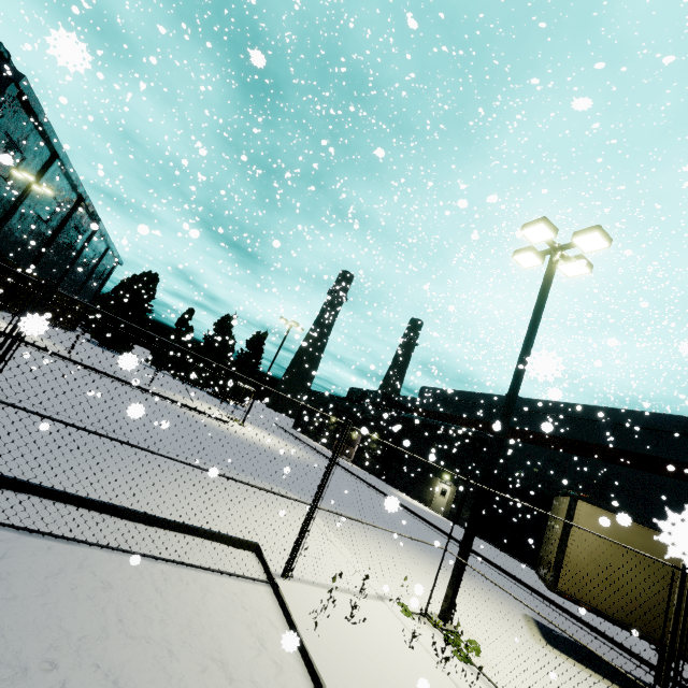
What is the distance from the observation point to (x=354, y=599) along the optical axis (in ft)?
21.2

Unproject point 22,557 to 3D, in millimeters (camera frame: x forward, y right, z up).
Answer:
(4078, -3817, -2530)

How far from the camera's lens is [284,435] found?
40.2m

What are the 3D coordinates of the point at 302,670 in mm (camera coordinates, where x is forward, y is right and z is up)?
(4285, -516, -4064)

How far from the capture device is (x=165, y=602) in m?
4.39

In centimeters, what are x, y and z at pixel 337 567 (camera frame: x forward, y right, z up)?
(761, -15, -493)

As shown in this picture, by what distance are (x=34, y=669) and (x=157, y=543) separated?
286 centimetres

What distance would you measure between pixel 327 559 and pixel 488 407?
83.2 feet

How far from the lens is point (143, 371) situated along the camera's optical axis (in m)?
40.8

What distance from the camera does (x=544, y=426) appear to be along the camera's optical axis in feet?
18.2

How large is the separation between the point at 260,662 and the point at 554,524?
10785mm

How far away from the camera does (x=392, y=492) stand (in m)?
28.2

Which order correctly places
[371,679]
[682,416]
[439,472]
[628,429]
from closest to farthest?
1. [371,679]
2. [682,416]
3. [628,429]
4. [439,472]

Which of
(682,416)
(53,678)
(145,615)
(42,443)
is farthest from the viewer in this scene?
(682,416)

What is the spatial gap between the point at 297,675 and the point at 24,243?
47.5 metres

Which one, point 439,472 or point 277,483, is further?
point 439,472

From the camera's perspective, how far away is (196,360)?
55.5 m

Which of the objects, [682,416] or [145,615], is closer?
[145,615]

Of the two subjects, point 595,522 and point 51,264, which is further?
point 51,264

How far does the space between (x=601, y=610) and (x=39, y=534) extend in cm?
1260

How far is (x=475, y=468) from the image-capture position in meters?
28.2

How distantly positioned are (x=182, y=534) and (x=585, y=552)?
10.5 metres

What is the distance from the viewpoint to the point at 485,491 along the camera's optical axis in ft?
26.5
